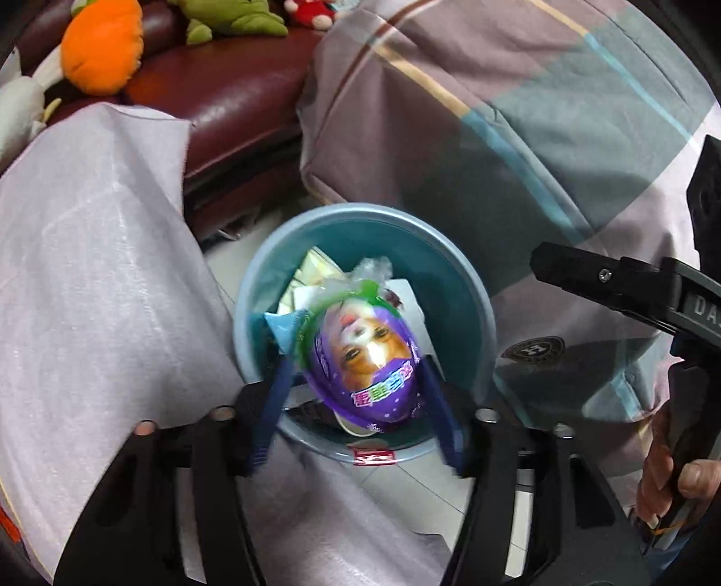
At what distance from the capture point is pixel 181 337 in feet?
0.43

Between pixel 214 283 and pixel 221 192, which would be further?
pixel 221 192

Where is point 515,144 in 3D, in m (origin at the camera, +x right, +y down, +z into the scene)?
(0.144, -0.131, 0.188)

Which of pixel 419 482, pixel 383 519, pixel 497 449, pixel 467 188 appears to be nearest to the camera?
pixel 497 449

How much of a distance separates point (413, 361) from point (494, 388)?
346mm

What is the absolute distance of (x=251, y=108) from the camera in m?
0.37

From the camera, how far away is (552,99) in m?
0.16

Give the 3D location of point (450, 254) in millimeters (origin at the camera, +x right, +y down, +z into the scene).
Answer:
(101, -40, 271)

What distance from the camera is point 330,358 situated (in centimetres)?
10.9

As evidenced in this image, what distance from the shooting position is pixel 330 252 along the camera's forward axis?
0.30m

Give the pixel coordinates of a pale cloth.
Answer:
(90, 270)

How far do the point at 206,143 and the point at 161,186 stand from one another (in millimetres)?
112

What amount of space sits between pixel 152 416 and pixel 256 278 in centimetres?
13.6

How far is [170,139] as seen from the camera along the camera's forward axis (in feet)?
0.95

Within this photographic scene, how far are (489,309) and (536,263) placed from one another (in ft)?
0.51

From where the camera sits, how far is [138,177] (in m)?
0.18

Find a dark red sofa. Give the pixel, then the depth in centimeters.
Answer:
(235, 103), 35.2 centimeters

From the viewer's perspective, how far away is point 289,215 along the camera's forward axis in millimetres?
774

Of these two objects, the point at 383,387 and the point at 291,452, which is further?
the point at 291,452

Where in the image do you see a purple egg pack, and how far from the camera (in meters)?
(365, 356), 0.104 meters
